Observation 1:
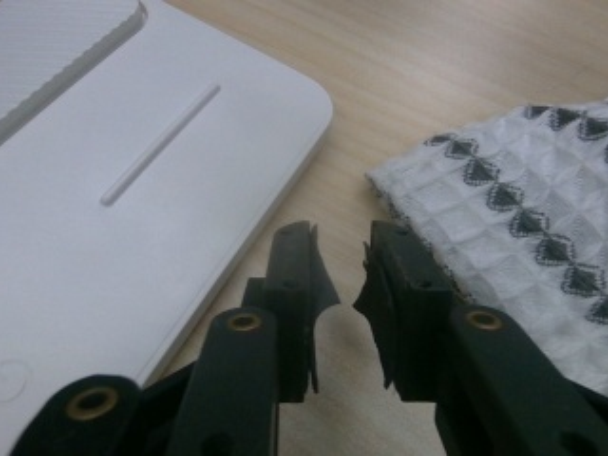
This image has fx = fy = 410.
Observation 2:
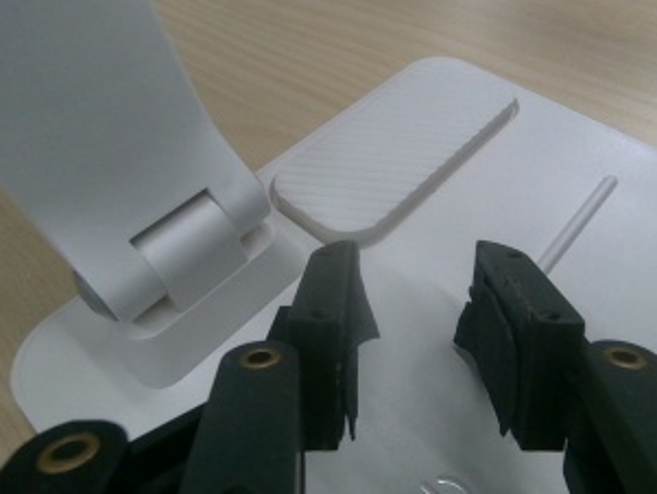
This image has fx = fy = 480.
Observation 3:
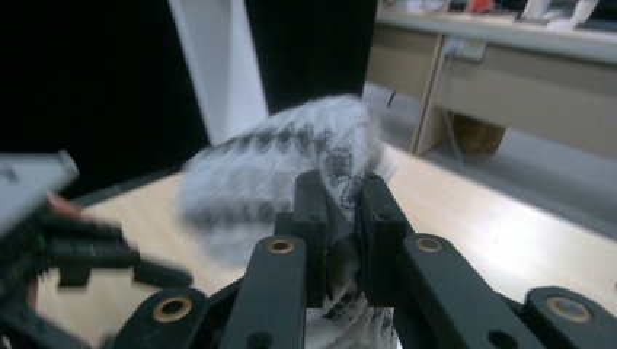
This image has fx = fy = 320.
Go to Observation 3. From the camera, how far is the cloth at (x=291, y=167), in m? 0.107 m
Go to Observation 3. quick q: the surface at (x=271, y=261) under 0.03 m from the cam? no
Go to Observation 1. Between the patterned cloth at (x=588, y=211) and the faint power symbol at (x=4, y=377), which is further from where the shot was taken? the patterned cloth
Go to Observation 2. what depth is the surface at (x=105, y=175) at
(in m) 0.088 m
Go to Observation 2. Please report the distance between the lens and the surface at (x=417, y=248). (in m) 0.123 m
